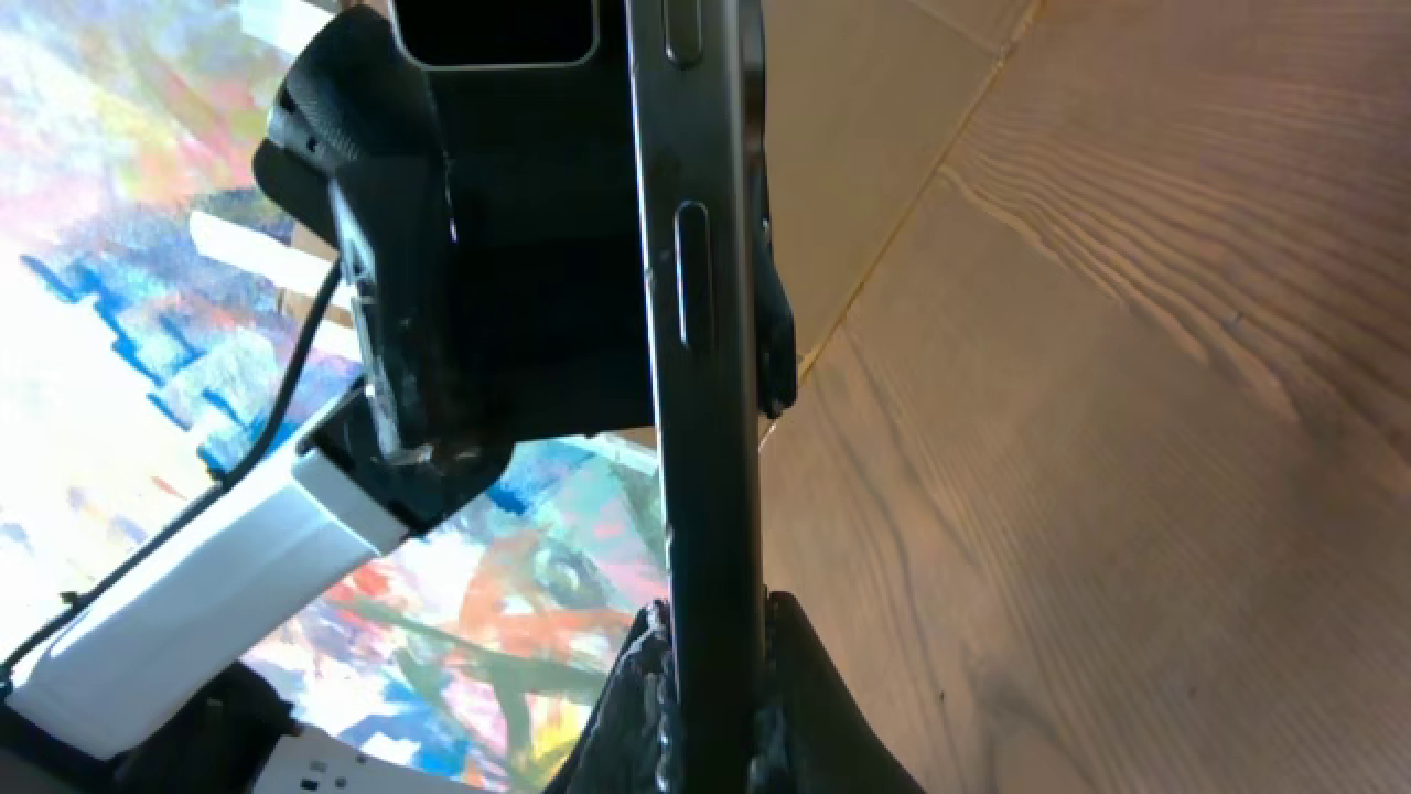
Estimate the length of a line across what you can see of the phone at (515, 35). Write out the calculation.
Physical span ≈ 4.3 cm
Edges: (397, 35), (598, 35)
Span in pixels = 598 - 397 = 201 px
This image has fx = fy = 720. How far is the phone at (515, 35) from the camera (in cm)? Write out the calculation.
Distance from the camera = focal length * physical span / span in pixels = 720 * 4.3 / 201 = 15.4 cm
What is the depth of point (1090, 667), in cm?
36.4
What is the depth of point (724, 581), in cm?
6.8
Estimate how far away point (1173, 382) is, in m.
0.382
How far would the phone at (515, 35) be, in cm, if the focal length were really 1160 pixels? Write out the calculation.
Distance from the camera = focal length * physical span / span in pixels = 1160 * 4.3 / 201 = 24.8 cm
